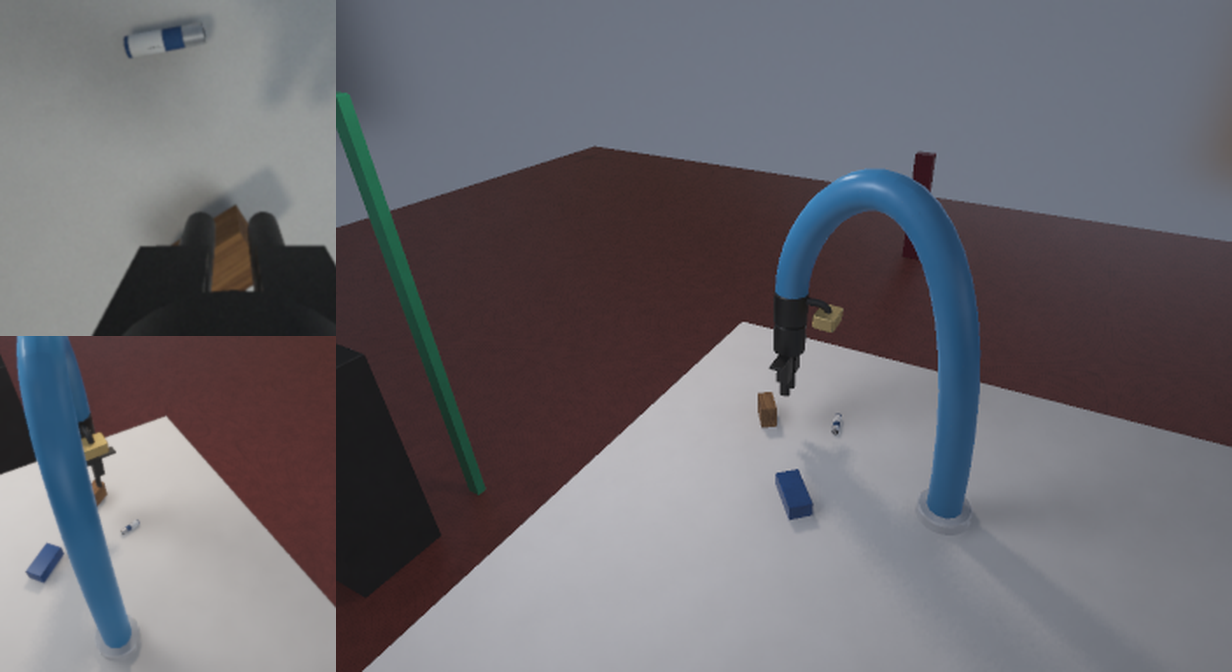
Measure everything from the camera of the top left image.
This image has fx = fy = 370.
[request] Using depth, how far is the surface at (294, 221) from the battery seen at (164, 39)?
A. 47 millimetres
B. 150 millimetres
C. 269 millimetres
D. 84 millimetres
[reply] B
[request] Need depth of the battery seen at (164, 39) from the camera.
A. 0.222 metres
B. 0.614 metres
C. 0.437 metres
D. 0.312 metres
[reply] A
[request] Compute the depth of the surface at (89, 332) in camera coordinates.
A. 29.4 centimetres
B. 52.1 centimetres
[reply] A
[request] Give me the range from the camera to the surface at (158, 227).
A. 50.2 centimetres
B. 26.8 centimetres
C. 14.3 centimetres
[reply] B
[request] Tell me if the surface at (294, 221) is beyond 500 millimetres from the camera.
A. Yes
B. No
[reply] B
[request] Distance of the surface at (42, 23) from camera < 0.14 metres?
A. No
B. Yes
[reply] A
